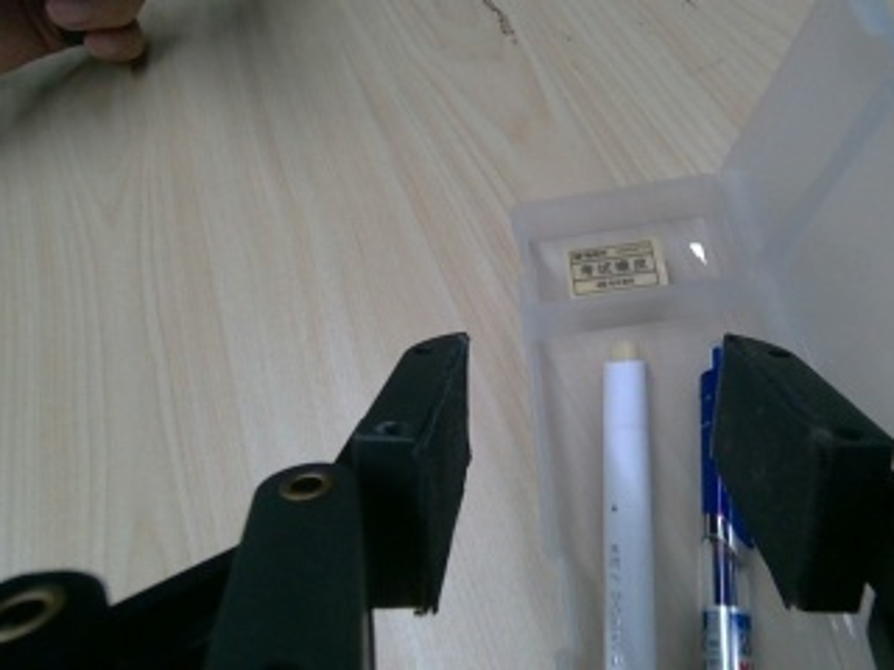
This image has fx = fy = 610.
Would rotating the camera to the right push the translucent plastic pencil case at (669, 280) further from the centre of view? no
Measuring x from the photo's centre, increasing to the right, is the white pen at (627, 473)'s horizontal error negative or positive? positive
